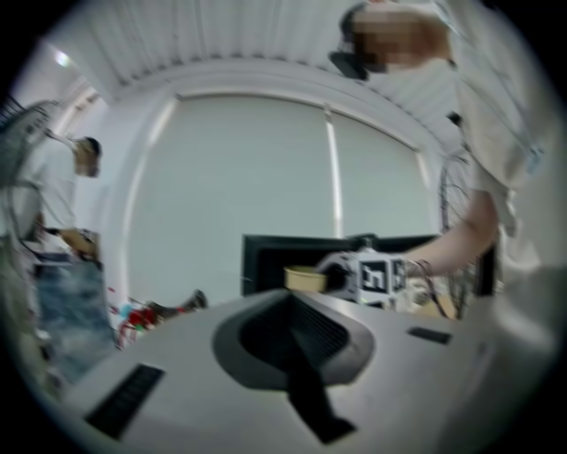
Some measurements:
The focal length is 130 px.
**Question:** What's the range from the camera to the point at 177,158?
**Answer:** About 86.6 cm.

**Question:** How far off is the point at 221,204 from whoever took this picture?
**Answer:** About 89.7 cm.

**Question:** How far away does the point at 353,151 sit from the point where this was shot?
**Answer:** About 117.0 cm.

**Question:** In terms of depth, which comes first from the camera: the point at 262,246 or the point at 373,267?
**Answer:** The point at 373,267.

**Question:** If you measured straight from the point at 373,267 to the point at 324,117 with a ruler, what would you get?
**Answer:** About 159.6 cm.

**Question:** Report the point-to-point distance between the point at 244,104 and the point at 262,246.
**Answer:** About 148.0 cm.

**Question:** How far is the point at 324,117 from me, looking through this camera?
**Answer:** About 117.2 cm.

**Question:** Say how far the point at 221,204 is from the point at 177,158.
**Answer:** About 59.4 cm.

